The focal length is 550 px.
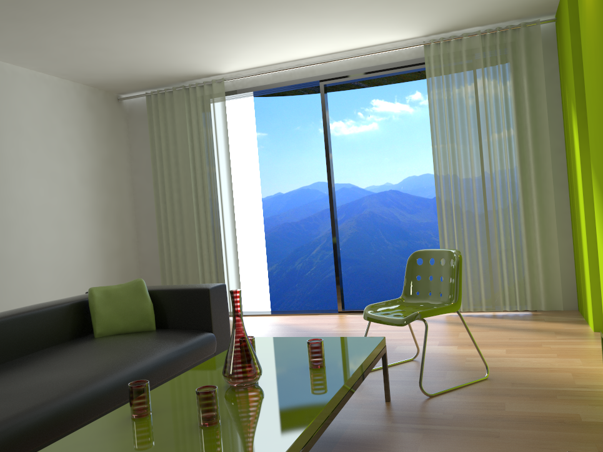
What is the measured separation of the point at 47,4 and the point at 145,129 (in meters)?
2.71

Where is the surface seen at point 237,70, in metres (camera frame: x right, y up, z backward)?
(-0.68, 1.64, -5.83)

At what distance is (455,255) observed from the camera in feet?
10.9

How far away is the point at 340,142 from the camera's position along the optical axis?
11898 mm

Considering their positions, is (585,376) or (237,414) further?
(585,376)

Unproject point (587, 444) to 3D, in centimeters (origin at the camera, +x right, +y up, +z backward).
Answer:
(118, -90, -230)

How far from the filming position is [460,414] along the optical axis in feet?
8.98

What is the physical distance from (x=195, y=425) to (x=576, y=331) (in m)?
3.37

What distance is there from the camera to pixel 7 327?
9.95 feet

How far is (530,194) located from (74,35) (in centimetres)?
412

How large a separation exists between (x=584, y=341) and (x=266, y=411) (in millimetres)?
2874

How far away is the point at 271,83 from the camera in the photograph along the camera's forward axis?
5907mm

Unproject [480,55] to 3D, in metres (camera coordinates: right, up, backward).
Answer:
(1.63, 1.55, -5.05)

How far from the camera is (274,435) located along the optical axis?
175 cm

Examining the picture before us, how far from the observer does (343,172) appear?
11.9 m

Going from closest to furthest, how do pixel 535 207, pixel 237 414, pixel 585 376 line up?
pixel 237 414 < pixel 585 376 < pixel 535 207

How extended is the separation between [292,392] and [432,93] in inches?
151

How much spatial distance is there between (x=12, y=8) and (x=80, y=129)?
6.78 ft

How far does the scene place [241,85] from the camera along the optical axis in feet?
19.8

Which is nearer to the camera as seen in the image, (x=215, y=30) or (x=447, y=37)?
(x=215, y=30)

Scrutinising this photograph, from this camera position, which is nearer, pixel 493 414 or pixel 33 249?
pixel 493 414

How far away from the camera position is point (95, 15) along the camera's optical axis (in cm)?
405

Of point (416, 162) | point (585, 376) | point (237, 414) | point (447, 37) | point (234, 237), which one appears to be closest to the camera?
point (237, 414)
